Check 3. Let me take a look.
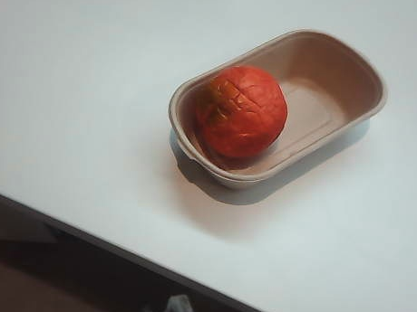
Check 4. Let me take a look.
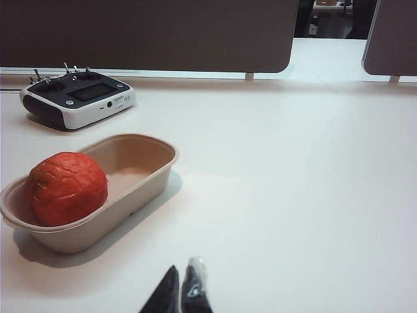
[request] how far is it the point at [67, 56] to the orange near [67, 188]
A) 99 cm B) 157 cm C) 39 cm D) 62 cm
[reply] D
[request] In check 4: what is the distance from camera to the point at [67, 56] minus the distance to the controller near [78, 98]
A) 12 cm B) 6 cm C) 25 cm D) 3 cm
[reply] C
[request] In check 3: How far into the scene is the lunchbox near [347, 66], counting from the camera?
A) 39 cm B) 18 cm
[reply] A
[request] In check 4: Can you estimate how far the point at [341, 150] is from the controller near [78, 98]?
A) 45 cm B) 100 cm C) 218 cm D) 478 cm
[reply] A
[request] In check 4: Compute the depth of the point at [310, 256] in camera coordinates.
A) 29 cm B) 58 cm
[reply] A
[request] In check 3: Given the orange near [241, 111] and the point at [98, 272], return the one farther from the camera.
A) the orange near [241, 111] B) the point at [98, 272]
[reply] B
